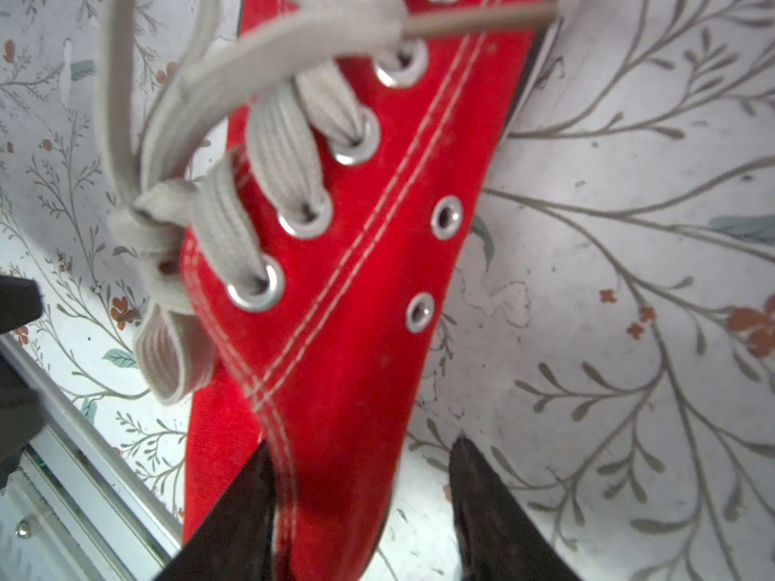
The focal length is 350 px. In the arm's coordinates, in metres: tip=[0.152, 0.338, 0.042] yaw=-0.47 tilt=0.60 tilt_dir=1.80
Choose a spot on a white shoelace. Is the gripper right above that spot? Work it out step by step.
White shoelace: pixel (348, 18)
Where the gripper would land: (369, 460)
Gap right in the picture ≈ 0.008 m, after correcting for the viewing angle (in raw pixels, the point is left of the landing spot)
Gap up in the picture ≈ 0.092 m
Picture right, in the arm's axes = (cos(yaw), sin(yaw)) = (cos(-0.47), sin(-0.47)) = (0.892, -0.453)
Picture up, in the arm's axes = (-sin(yaw), cos(yaw)) = (0.453, 0.892)
Move = gap right × picture right + gap up × picture up = 0.008 × (0.892, -0.453) + 0.092 × (0.453, 0.892) = (0.049, 0.078) m
New position = tip + move = (0.152, 0.338) + (0.049, 0.078) = (0.201, 0.416) m
Length of the move = √(0.049² + 0.078²) = 0.092 m
Lined up (within 0.02 m)? 0.092 ≥ 0.02, so no
